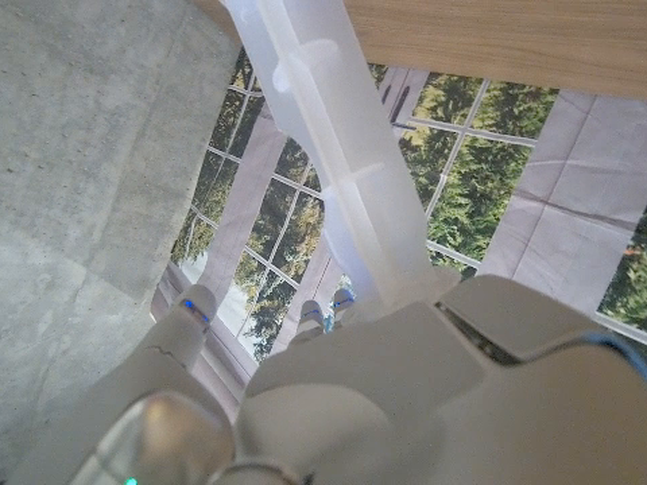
Question: Could you estimate how far pixel [143, 257] is from the camera, in inches?
Answer: about 42 inches

Question: If you stretched a string from pixel [35, 154] straight to pixel [599, 189], how long would it be, in inches?
Answer: about 47 inches

Question: Where along the depth axis is pixel [119, 134], counting from the camera, in inches?
Answer: about 35 inches

